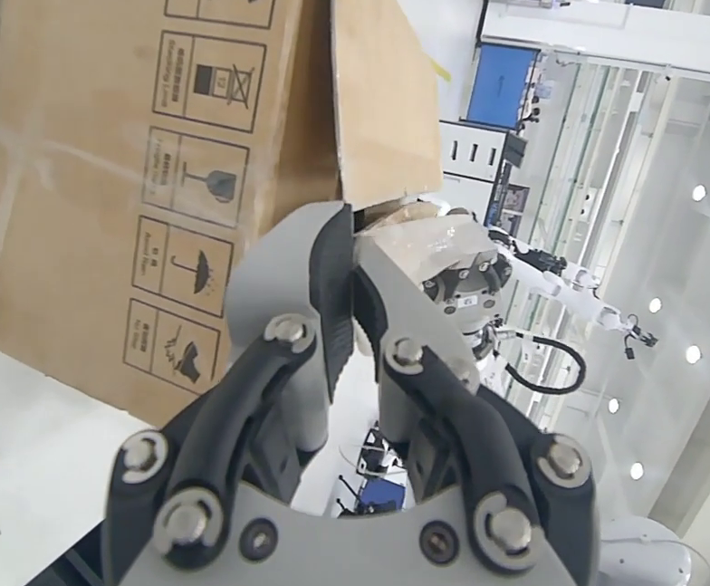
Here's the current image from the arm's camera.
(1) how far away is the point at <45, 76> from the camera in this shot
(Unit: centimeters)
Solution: 17.9
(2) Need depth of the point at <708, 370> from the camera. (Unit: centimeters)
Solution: 639.2
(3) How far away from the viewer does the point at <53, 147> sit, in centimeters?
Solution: 18.7
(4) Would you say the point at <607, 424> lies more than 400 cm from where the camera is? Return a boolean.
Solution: True
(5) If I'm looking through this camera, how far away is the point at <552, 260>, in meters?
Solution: 2.213
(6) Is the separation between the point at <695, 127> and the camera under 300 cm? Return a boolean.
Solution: False
